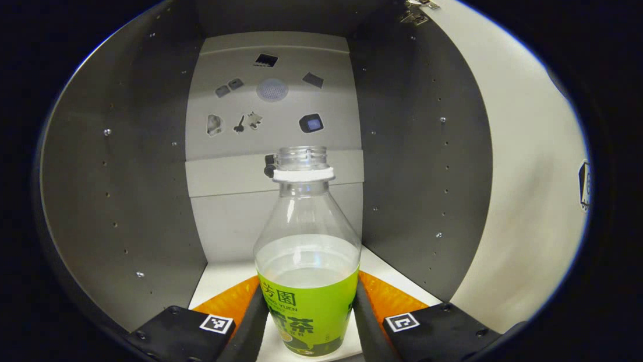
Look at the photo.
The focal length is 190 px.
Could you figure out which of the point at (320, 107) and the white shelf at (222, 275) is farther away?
point at (320, 107)

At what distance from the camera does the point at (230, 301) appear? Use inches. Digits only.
3.3

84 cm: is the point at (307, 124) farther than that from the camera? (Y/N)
N

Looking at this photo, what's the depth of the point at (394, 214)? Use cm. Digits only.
29.8

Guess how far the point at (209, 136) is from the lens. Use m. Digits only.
0.297

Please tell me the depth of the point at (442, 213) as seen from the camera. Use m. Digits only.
0.200

